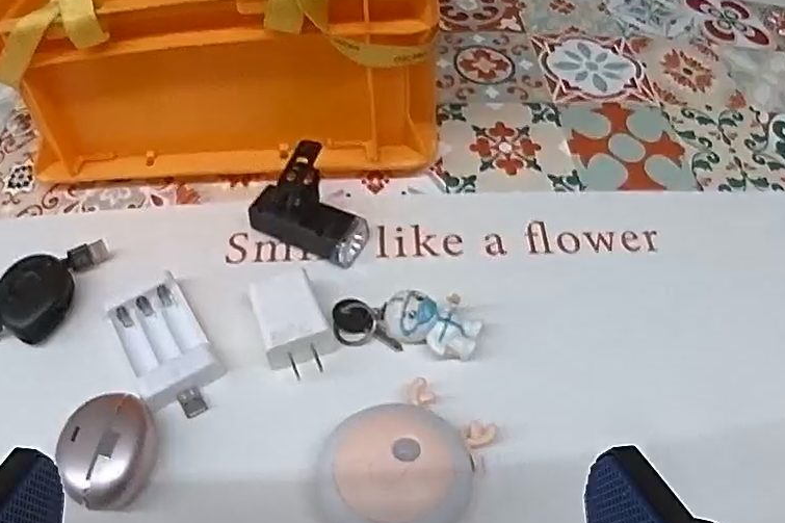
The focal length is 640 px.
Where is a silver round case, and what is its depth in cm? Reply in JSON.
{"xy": [109, 450], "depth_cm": 29.3}
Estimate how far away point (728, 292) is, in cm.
34.3
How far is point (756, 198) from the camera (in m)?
0.385
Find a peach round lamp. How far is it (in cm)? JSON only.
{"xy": [397, 478], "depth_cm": 27.0}
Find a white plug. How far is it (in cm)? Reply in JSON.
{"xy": [290, 325], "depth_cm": 33.5}
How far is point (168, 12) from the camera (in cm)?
33.2
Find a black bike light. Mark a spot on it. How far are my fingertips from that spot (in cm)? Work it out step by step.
Where the fingertips would meet: pixel (329, 448), depth ≈ 12.9 cm
Black bike light: pixel (311, 221), depth ≈ 37.7 cm
Ahead = object depth − fingertip depth = 37.7 − 12.9 = 24.8 cm
Right of the fingertips ≈ -0.8 cm
Down from the fingertips ≈ -6.6 cm
Straight-line distance = √(ahead² + right² + down²) = √(24.8² + (-0.8)² + (-6.6)²) = 25.7 cm
